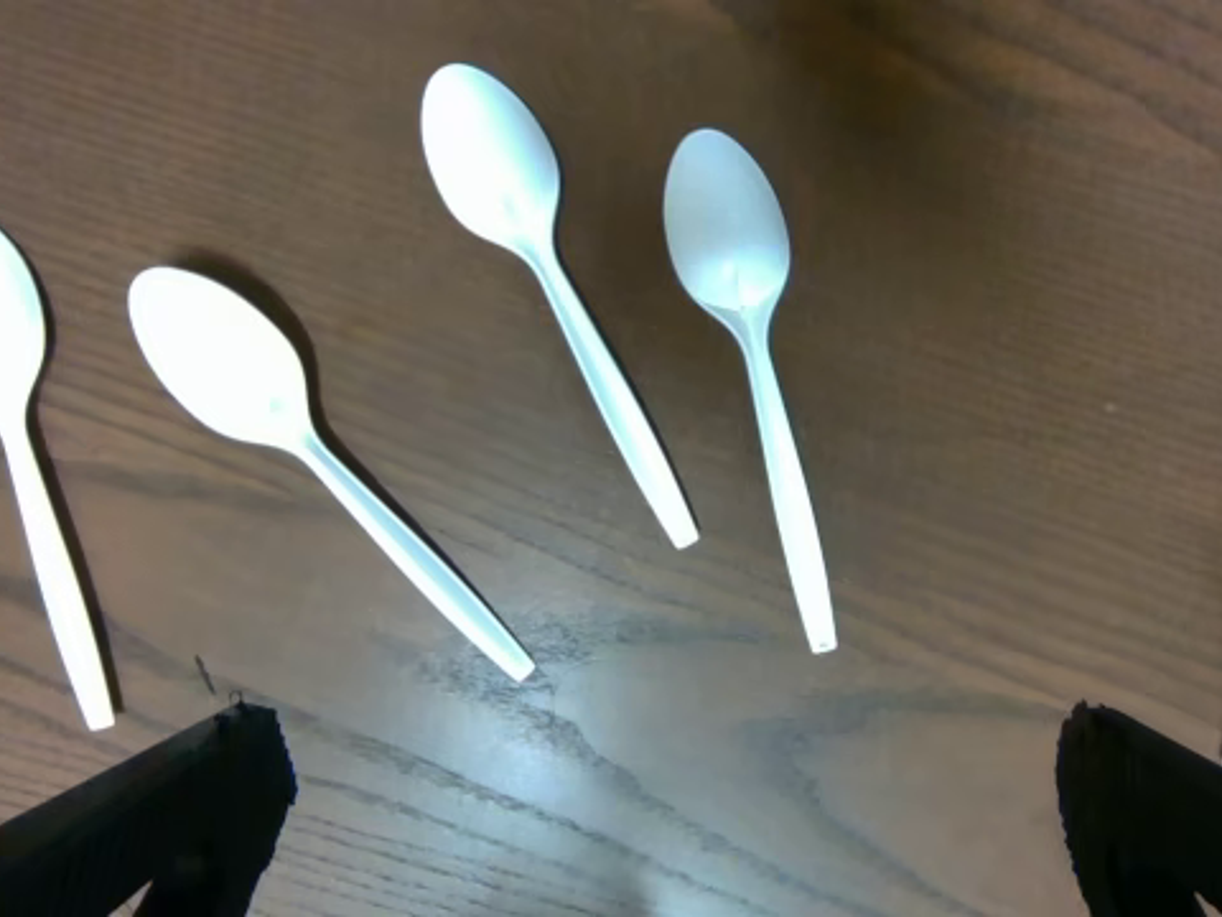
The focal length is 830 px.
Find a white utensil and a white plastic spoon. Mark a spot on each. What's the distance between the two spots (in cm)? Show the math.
White utensil: at (495, 174), depth: about 25.6 cm
White plastic spoon: at (217, 352), depth: about 25.6 cm
Difference across the image: about 10.3 cm
Depth difference = 25.6 - 25.6 = 0.0 cm
Distance = sqrt(difference across the image^2 + depth difference^2) = sqrt(10.3^2 + 0.0^2) = 10.3 cm
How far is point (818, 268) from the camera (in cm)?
26.2
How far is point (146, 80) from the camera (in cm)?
25.9
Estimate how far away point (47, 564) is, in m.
0.26
